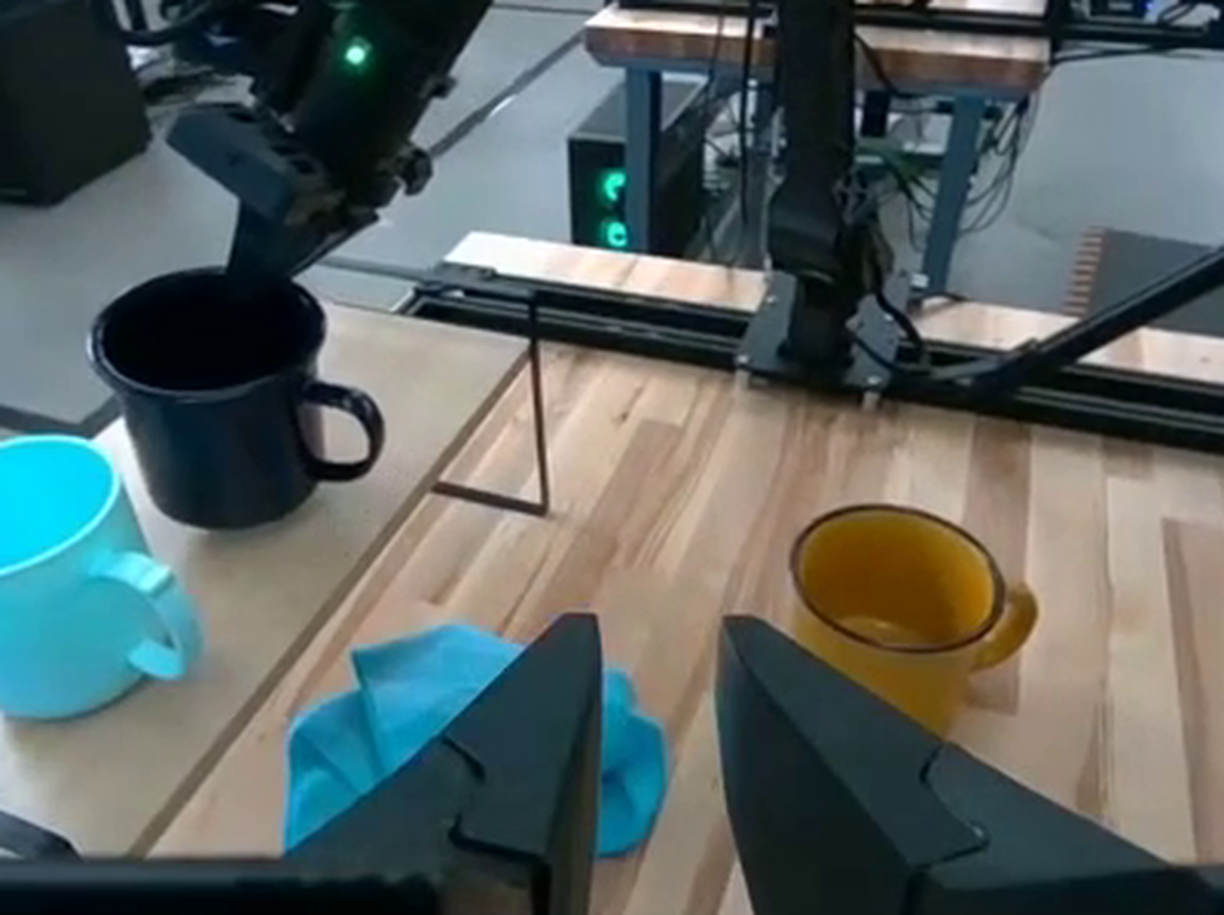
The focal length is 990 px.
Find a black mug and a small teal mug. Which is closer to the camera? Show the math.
Black mug: pixel (206, 358), depth ≈ 47.6 cm
Small teal mug: pixel (59, 611), depth ≈ 36.4 cm
Comparison: 36.4 < 47.6
Answer: small teal mug
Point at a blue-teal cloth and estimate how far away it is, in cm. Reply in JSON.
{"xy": [425, 672], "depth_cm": 57.3}
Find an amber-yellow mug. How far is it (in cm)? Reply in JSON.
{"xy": [914, 617], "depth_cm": 58.6}
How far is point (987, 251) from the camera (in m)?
2.724
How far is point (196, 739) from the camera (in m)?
0.398
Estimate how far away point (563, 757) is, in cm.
7.2
